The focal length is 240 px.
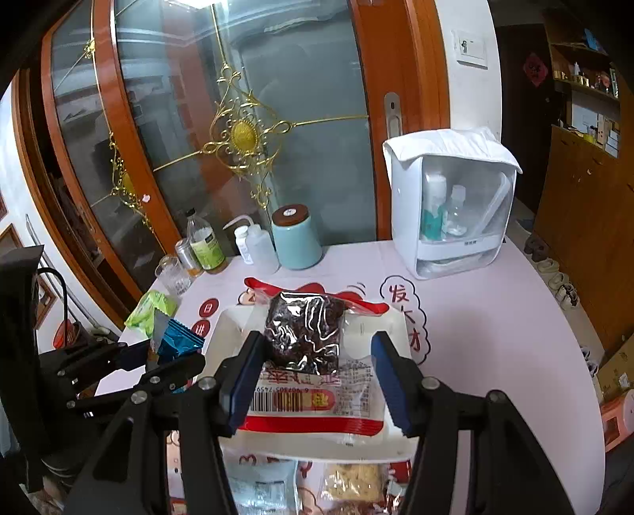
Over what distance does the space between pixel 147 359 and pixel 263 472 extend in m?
0.242

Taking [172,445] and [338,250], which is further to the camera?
[338,250]

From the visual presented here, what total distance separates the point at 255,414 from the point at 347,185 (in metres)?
0.559

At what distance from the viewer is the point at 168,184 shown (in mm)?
562

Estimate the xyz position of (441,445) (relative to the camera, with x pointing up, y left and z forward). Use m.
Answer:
(-0.047, -0.033, 0.047)

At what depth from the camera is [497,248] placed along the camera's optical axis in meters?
0.447

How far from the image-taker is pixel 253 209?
2.050 ft

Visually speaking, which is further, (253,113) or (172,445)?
(253,113)

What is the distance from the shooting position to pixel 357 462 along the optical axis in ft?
0.667

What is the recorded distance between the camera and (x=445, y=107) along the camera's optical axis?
38.4cm

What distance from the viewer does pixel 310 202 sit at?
0.610 meters

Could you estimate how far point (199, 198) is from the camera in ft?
1.968

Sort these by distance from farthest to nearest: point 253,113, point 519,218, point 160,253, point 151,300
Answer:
point 519,218, point 160,253, point 151,300, point 253,113

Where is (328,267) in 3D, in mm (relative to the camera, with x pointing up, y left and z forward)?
(13, -25, 582)

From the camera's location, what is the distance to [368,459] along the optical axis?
0.204 m

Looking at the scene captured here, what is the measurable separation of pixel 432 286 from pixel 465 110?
416 millimetres

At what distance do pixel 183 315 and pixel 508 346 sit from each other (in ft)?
2.376

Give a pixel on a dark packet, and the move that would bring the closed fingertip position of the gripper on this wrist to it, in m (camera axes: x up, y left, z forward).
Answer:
(305, 337), offset (0.005, 0.007, -0.014)
